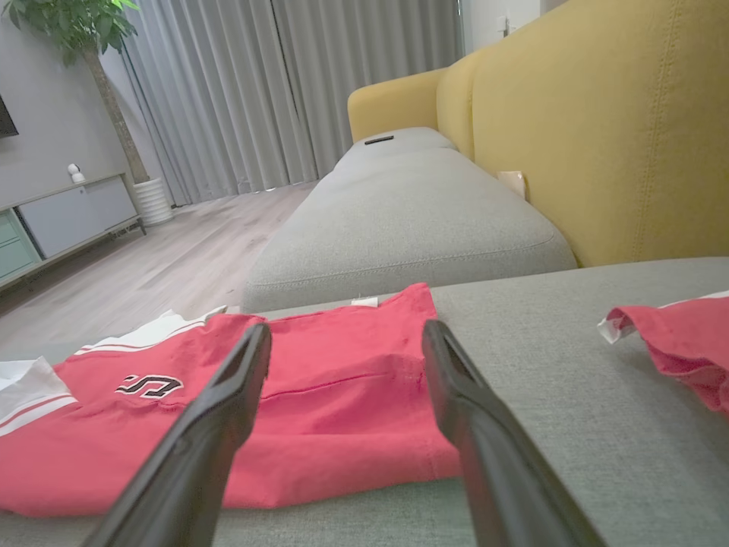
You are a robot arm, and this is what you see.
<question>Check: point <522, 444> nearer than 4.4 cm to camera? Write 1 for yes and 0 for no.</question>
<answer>0</answer>
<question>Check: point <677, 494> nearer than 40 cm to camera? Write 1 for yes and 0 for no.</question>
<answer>1</answer>
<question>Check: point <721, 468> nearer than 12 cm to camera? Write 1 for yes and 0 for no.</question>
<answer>0</answer>
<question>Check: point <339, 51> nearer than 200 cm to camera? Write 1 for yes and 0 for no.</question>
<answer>0</answer>
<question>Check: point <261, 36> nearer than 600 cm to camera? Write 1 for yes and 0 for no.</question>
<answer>1</answer>
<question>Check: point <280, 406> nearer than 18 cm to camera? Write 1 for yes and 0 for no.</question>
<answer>0</answer>
